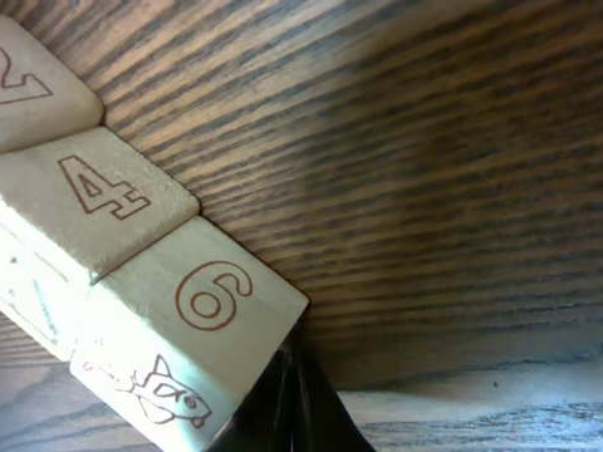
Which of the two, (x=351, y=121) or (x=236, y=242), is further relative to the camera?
(x=236, y=242)

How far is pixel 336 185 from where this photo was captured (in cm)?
7.4

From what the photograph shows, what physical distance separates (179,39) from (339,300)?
0.059 meters

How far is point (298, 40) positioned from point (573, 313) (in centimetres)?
6.3

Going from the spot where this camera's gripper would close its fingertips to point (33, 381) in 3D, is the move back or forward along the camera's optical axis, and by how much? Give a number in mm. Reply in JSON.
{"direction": "forward", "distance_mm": 70}

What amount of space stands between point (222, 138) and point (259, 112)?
0.033 feet

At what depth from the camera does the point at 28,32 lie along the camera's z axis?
86 mm

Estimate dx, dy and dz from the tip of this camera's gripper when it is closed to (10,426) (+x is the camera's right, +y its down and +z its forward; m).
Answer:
(-0.145, 0.067, 0.106)

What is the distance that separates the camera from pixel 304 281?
0.086 m

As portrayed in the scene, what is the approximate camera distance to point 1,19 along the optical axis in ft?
0.274

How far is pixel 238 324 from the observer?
73 millimetres

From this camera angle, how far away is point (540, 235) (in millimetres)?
64

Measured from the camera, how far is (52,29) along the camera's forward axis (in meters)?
0.084

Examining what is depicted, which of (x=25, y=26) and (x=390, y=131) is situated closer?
(x=390, y=131)

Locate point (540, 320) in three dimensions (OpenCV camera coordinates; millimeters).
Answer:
(40, 16, 69)

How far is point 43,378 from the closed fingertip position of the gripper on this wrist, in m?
0.123

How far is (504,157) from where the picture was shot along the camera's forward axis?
0.061 m

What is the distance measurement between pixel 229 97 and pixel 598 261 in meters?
0.066

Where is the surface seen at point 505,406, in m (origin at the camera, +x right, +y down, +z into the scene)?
(0.039, 0.035, 0.079)

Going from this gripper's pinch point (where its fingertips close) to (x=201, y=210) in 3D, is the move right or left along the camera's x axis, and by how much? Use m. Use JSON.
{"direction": "left", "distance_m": 0.019}

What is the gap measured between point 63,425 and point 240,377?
0.153 meters

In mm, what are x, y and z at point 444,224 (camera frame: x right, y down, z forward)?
(24, 0, 69)

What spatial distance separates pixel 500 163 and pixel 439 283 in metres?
0.024

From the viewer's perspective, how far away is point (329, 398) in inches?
2.75
